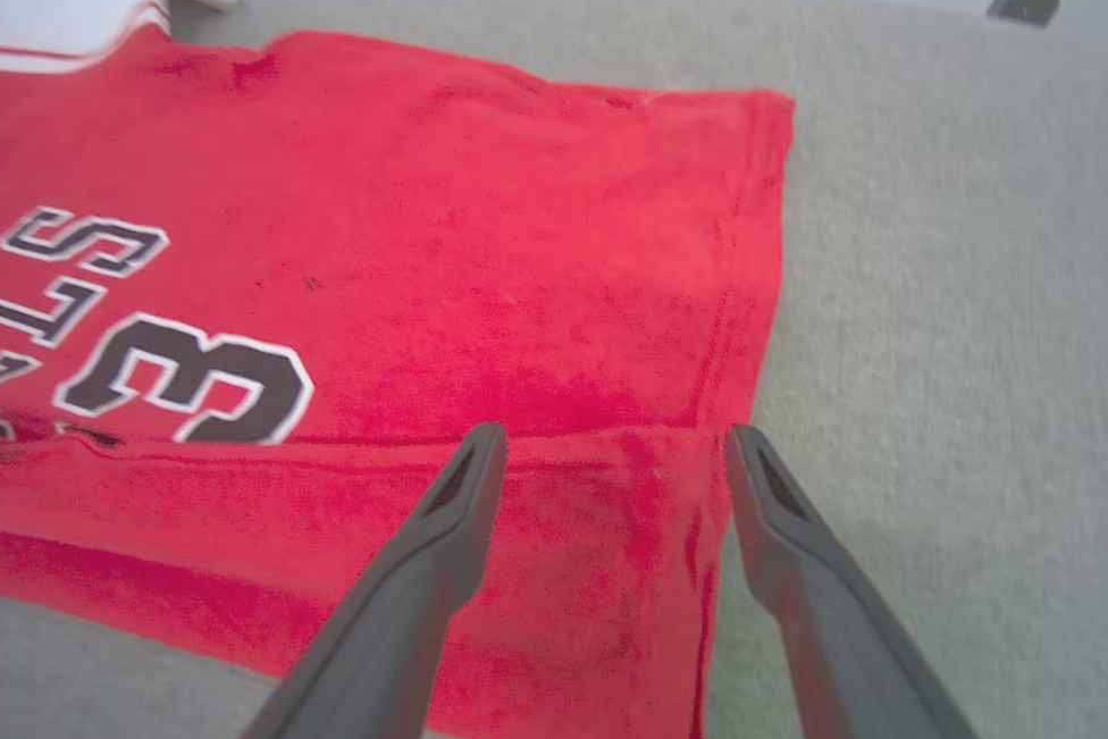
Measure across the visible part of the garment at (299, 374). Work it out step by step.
Physical size ≈ 24.6 cm
Opposite edges: (228, 658), (383, 40)
Size in pixels = sqrt((383 - 228)^2 + (658 - 40)^2) = 637 px
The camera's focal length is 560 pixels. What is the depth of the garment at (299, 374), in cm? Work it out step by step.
Distance = focal length * physical size / size in pixels = 560 * 24.6 / 637 = 21.6 cm
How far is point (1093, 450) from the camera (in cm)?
18.2
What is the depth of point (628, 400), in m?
0.185
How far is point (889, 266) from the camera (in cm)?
21.0
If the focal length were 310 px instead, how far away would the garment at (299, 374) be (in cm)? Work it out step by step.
Distance = focal length * physical size / size in pixels = 310 * 24.6 / 637 = 12.0 cm
